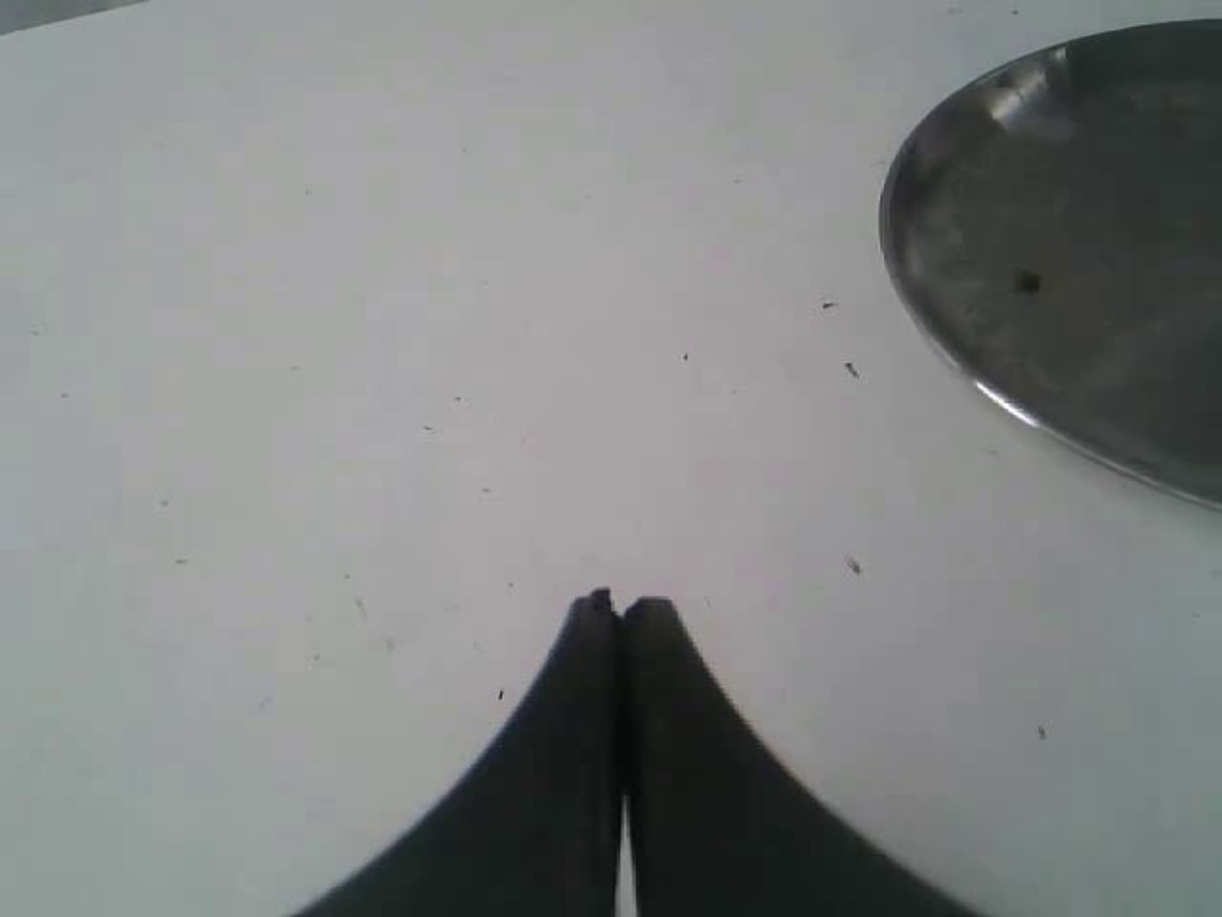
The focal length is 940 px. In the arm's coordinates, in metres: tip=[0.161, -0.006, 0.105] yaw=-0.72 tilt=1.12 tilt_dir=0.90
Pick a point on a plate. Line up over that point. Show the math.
Plate: pixel (1089, 191)
Where the gripper would land: below the image
Error right in the image ~ 0.157 m
Error up in the image ~ 0.226 m
Image right, in the arm's axes = (cos(yaw), sin(yaw)) = (cos(-0.72), sin(-0.72)) = (0.752, -0.659)
Image up, in the arm's axes = (-sin(yaw), cos(yaw)) = (0.659, 0.752)
Move = error right * image right + error up * image up = 0.157 * (0.752, -0.659) + 0.226 * (0.659, 0.752) = (0.267, 0.066) m
New position = tip + move = (0.161, -0.006) + (0.267, 0.066) = (0.428, 0.060) m
Length of the move = sqrt(0.267**2 + 0.066**2) = 0.275 m
Lined up before moving (within 0.02 m)? 0.275 >= 0.02, so no
